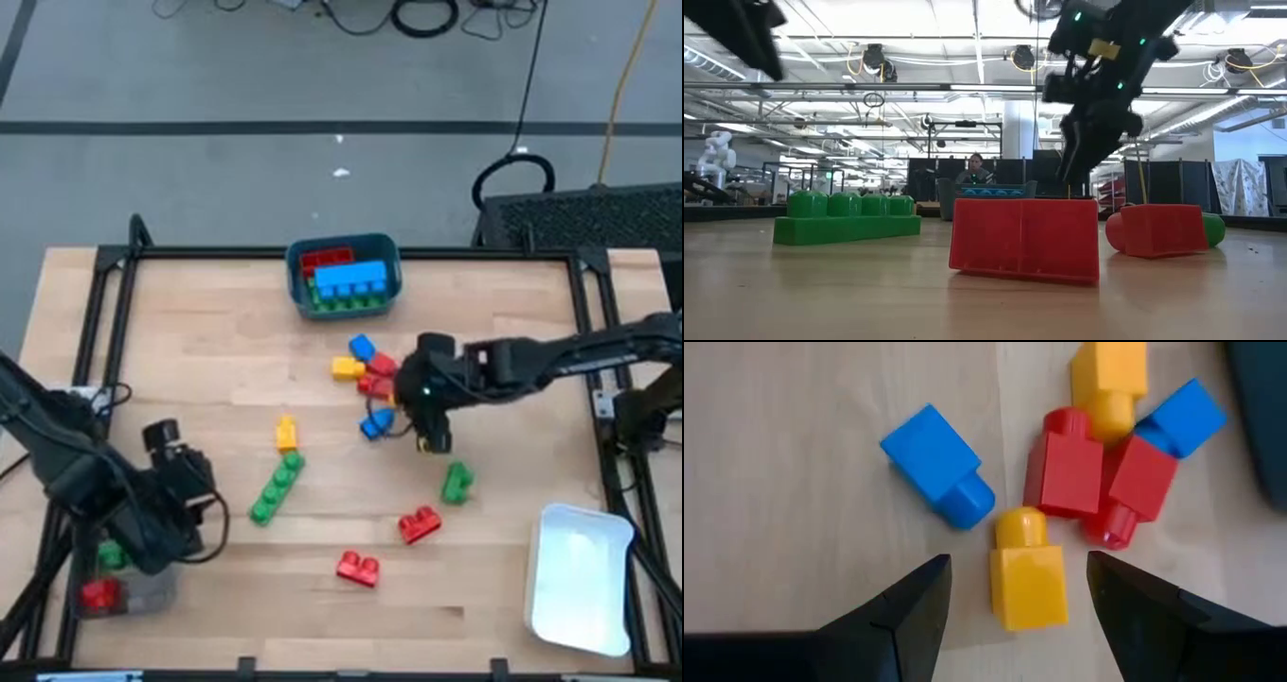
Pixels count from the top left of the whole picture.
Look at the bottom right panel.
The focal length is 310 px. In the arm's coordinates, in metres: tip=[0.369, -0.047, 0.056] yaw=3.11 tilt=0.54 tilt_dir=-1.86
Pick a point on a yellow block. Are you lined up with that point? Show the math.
Yellow block: at (1028, 573)
Where the gripper would land: (999, 566)
Gap right in the picture ≈ 0.013 m
Gap up in the picture ≈ -0.005 m
Picture right, in the arm's axes = (cos(yaw), sin(yaw)) = (cos(3.11), sin(3.11)) = (-1.000, 0.032)
Picture up, in the arm's axes = (-sin(yaw), cos(yaw)) = (-0.032, -1.000)
Move = gap right · picture right + gap up · picture up = 0.013 · (-1.000, 0.032) + (-0.005) · (-0.032, -1.000) = (-0.013, 0.005) m
Target = tip + move = (0.369, -0.047) + (-0.013, 0.005) = (0.356, -0.042) m
Distance to move = √((-0.013)² + 0.005²) = 0.014 m
Lined up (within 0.02 m)? 0.014 < 0.02, so yes
